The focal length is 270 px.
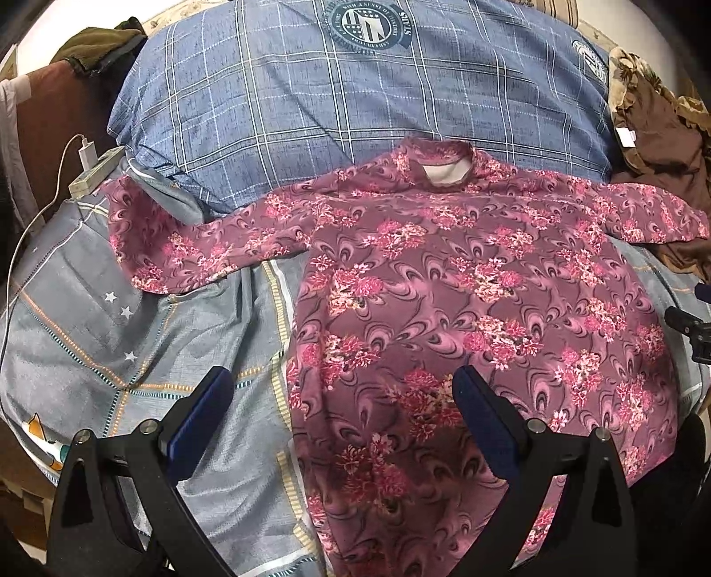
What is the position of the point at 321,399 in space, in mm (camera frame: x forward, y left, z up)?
(176, 18, -73)

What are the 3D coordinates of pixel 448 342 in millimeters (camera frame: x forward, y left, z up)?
(202, -80, -40)

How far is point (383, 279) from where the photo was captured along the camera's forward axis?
0.255 metres

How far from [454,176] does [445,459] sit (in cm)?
40.4

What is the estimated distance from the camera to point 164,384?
0.680ft

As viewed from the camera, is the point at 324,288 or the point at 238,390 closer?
the point at 238,390

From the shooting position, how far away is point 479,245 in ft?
0.905

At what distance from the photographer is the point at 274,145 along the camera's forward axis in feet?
1.292

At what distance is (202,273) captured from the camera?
309 mm

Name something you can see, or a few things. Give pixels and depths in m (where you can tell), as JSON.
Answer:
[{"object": "grey-blue bedsheet", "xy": [88, 312]}, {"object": "big blue checked pillow", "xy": [356, 103], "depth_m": 0.363}, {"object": "white power strip", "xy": [95, 170]}]

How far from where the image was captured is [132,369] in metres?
0.213

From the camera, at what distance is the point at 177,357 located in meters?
0.226

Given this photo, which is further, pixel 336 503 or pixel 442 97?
pixel 442 97

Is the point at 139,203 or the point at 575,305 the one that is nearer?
the point at 575,305

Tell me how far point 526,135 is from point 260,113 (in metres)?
0.478

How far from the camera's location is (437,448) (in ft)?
0.486

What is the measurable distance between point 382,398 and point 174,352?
0.677 feet

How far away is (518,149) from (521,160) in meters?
0.022
